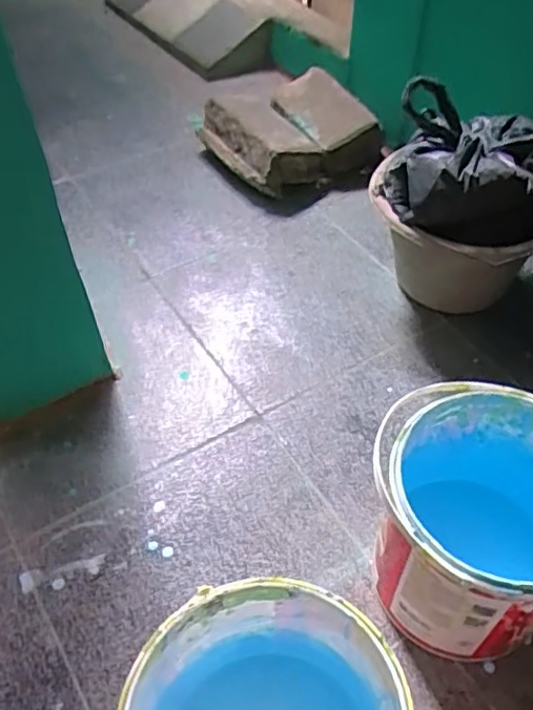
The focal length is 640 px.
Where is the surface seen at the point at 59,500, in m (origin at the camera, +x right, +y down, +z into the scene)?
(-0.229, 0.162, 0.709)

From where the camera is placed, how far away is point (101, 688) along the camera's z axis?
1.897ft

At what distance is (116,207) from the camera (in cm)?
107.1

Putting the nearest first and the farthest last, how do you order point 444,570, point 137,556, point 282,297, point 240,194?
point 444,570 → point 137,556 → point 282,297 → point 240,194

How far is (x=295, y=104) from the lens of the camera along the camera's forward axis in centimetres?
112.7

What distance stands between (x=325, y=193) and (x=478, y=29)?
388 millimetres

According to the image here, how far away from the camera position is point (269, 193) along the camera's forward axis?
1072 mm

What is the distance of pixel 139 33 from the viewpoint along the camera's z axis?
1.608 metres

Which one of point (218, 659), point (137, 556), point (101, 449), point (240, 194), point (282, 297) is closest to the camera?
point (218, 659)

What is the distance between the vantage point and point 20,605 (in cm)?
63.2

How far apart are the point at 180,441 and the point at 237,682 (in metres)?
0.299

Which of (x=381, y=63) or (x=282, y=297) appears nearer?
(x=282, y=297)

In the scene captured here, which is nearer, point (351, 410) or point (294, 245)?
point (351, 410)

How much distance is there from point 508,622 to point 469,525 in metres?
0.159

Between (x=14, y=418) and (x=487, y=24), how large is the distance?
0.991 metres

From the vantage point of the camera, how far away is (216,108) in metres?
1.133

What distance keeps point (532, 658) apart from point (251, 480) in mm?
335

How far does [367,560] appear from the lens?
65.4cm

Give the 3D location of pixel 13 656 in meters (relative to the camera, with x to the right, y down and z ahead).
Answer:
(-0.240, 0.287, 0.601)

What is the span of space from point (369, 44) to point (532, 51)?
32.4 cm

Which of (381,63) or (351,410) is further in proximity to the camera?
(381,63)

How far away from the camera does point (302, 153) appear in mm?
1062

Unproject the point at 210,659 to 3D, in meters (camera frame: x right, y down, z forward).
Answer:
(-0.048, 0.263, 0.540)
